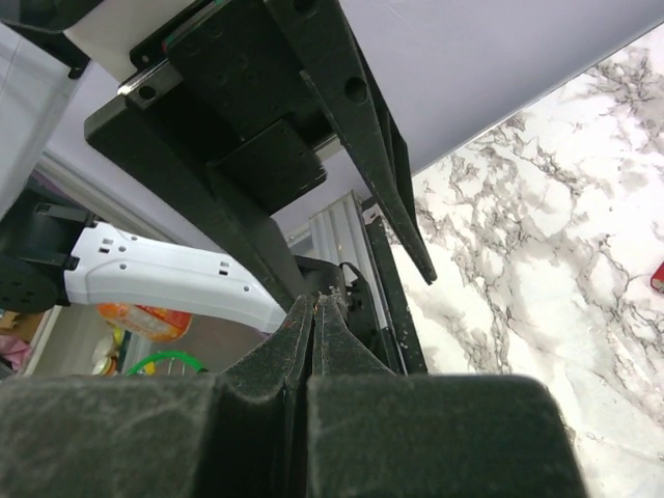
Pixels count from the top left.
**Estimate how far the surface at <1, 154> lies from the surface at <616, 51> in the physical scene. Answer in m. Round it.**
My estimate is 0.67 m.

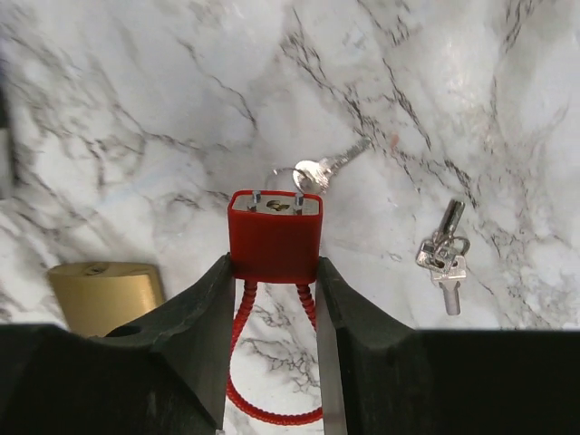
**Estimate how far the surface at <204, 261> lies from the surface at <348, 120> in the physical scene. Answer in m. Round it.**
My estimate is 0.12 m.

